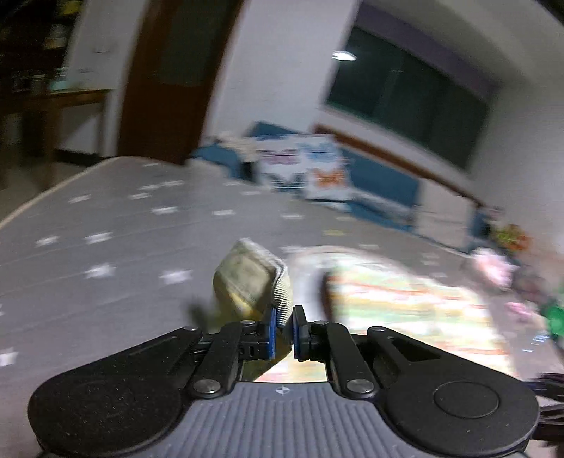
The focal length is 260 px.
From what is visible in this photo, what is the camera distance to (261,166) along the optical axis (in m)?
1.495

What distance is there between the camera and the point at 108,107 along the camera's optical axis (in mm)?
1676

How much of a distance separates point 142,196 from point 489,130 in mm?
3589

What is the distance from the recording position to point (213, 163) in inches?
46.21

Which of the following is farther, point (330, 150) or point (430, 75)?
point (430, 75)

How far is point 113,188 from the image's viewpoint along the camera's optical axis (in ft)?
1.339

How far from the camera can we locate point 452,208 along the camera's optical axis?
187.3 centimetres

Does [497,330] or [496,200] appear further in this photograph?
[496,200]

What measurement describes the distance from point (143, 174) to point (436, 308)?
63.0 cm

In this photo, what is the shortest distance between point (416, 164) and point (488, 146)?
1.132 m

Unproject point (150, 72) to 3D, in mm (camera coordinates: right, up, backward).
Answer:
(-1187, 1539, -1703)

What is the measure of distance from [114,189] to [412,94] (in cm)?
296.6

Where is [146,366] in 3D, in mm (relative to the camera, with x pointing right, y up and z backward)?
(-40, -35, -64)

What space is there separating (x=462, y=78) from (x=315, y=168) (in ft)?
7.962

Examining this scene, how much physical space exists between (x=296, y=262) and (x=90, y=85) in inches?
101.71

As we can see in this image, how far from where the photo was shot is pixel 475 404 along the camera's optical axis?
0.137 ft

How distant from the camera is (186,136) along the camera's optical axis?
1973mm

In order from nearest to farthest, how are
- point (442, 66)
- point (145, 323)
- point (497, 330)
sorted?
point (145, 323) < point (497, 330) < point (442, 66)

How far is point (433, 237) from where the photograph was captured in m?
1.890

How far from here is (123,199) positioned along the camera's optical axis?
0.386 meters

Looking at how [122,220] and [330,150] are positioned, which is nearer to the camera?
[122,220]

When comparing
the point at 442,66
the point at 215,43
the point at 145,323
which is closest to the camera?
the point at 145,323

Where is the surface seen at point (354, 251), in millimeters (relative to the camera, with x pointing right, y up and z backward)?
(129, -7, -480)
